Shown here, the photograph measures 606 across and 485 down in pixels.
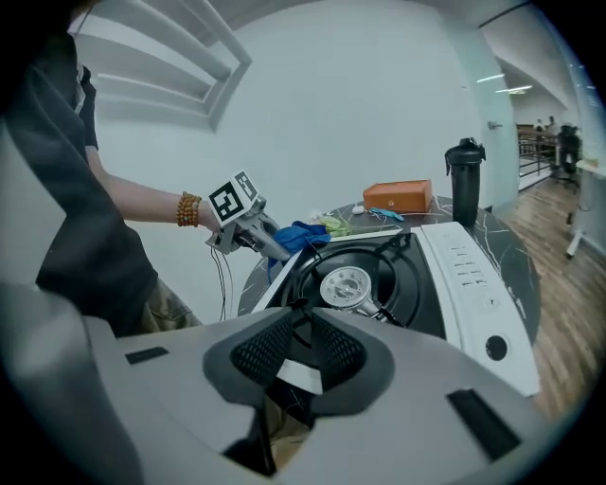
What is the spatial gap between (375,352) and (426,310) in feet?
0.339

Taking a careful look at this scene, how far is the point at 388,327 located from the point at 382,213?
0.517 meters

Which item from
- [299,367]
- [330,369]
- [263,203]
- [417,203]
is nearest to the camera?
[330,369]

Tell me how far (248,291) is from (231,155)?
103.2cm

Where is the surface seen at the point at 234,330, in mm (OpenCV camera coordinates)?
(-37, 49, 64)

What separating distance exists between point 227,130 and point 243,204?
109.8cm

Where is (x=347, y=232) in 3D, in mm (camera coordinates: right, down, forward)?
(143, -19, 447)

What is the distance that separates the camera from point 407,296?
0.416 ft

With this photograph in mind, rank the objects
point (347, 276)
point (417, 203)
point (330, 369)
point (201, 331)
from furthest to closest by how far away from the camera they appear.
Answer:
point (417, 203)
point (347, 276)
point (330, 369)
point (201, 331)

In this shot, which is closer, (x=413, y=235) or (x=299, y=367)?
(x=299, y=367)

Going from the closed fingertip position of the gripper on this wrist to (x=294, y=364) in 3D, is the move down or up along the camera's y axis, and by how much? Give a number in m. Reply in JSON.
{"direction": "down", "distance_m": 0.076}

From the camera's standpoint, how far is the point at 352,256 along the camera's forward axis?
0.220 metres

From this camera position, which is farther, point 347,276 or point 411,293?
point 347,276

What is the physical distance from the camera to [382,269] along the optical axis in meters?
0.177

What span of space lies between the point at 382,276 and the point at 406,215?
37.5cm

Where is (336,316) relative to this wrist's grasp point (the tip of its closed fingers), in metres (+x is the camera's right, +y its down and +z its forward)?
(0.029, 0.000, -0.019)

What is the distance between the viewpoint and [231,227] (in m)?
0.228

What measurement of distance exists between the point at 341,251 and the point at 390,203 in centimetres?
38.0

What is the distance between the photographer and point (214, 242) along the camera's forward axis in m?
0.273

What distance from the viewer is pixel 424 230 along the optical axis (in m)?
0.194

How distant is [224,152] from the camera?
960mm

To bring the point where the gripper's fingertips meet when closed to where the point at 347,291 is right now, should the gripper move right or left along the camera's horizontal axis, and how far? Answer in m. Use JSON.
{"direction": "right", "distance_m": 0.063}

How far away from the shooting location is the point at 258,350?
2.58 inches

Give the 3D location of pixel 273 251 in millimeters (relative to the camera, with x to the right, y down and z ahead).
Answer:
(-57, 25, 266)

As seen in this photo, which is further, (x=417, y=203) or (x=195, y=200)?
(x=417, y=203)

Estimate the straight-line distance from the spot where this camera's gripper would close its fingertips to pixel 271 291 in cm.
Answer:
12.3

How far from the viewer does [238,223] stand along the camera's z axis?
0.733 ft
